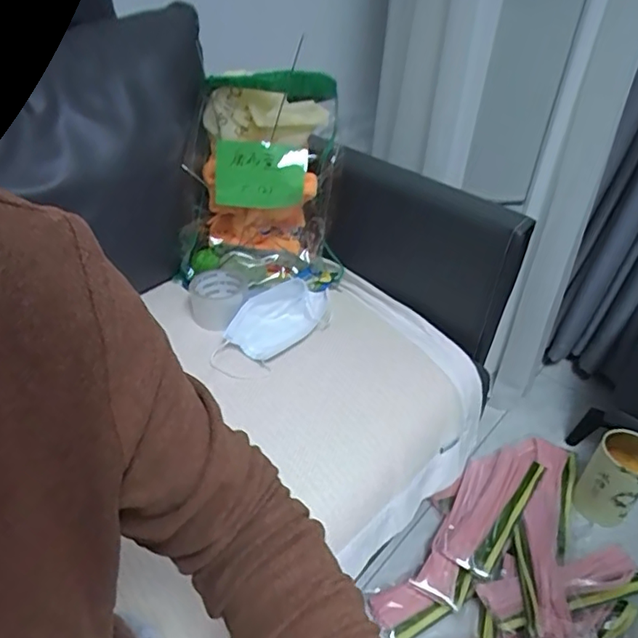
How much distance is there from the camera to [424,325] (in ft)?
2.930

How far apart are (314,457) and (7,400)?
21.05 inches

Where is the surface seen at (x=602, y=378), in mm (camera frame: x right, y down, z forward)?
(680, 142, 1329)

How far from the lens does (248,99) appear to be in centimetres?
84.1

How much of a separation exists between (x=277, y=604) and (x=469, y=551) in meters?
0.709

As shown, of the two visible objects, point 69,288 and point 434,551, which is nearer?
point 69,288

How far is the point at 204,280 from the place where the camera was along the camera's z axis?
92.5 cm

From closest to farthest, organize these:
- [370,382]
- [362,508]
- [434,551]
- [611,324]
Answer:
[362,508] → [370,382] → [434,551] → [611,324]

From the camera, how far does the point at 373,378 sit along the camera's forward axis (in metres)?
0.831

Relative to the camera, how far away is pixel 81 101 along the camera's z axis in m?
0.814

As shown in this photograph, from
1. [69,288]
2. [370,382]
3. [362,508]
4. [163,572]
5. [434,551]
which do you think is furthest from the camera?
[434,551]

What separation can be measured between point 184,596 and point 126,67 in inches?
28.91

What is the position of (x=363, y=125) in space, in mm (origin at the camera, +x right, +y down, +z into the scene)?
(83, -358, 1025)

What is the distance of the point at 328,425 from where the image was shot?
75.1 centimetres

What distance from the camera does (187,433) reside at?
32.2 cm

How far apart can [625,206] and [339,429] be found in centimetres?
101.4

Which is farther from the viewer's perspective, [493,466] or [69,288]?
[493,466]

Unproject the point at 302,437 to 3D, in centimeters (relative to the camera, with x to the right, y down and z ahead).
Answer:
(-2.2, 15.8, 73.6)

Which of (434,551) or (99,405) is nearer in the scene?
(99,405)

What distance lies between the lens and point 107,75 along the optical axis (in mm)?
830

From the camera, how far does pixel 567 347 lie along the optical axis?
1393 mm

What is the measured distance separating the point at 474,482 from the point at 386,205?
0.550m

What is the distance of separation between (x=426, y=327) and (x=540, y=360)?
2.268ft
